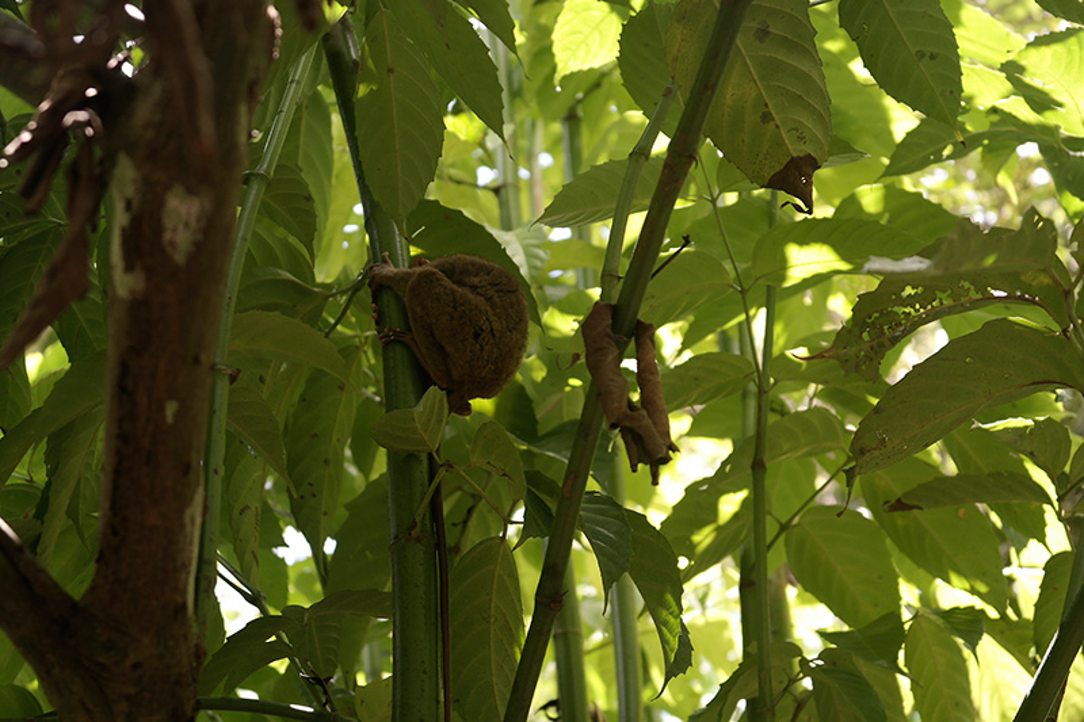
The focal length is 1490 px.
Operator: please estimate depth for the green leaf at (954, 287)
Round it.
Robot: About 86 cm
